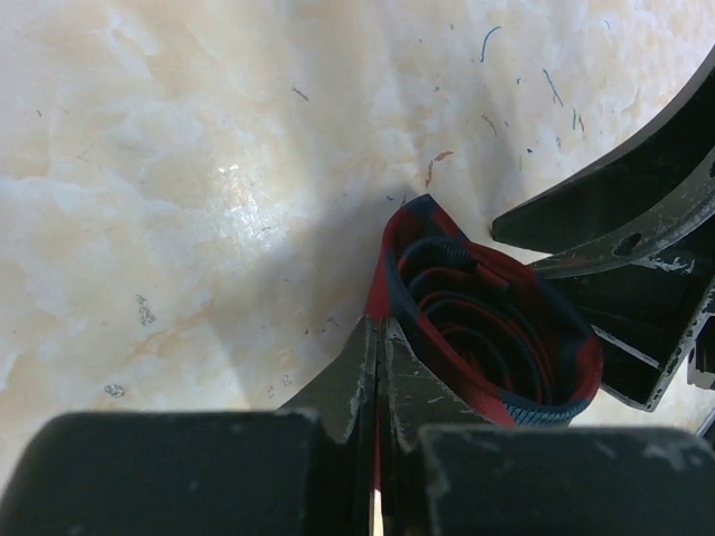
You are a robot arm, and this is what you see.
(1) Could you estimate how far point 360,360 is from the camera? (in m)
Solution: Looking through the camera, point 360,360 is about 0.108 meters away.
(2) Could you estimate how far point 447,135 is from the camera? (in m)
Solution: Looking through the camera, point 447,135 is about 0.215 meters away.
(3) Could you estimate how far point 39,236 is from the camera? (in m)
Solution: Looking through the camera, point 39,236 is about 0.136 meters away.
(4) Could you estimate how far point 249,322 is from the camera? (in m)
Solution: Looking through the camera, point 249,322 is about 0.173 meters away.
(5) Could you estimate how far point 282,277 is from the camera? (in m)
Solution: Looking through the camera, point 282,277 is about 0.178 meters away.
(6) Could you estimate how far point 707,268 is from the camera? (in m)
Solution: Looking through the camera, point 707,268 is about 0.137 meters away.
